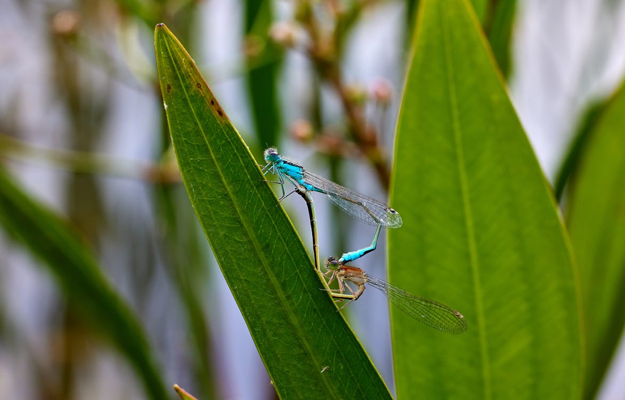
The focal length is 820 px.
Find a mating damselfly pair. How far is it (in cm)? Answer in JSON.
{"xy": [368, 217], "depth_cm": 13.1}
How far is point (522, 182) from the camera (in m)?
0.092
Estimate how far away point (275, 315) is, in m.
0.081
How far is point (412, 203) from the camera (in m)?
0.092
